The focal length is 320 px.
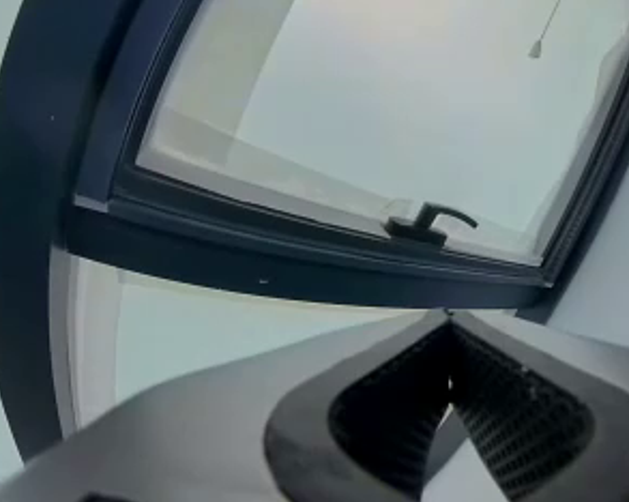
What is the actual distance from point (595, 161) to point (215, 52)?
2.483 ft

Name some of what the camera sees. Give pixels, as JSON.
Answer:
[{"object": "thin pull cord", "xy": [535, 48]}]

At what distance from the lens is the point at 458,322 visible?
0.098 m

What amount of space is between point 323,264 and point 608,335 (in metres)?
0.638

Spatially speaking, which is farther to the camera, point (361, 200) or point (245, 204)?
point (361, 200)

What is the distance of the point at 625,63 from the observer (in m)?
0.418

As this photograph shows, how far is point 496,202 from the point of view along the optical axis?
0.547 meters

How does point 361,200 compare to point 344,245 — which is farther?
point 361,200

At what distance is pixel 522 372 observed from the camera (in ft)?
0.231

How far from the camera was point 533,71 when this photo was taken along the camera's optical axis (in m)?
0.406

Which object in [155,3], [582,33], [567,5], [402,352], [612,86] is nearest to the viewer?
[402,352]

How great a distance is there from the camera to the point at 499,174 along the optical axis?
0.513m

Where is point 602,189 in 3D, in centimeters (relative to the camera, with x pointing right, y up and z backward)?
(62.5, 9.8, -52.5)

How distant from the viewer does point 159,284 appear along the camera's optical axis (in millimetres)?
437

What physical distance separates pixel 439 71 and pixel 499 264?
1.267 feet

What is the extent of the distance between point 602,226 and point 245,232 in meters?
0.728

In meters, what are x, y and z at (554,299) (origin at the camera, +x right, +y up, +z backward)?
(0.540, -0.151, -0.644)

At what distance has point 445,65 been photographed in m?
0.375
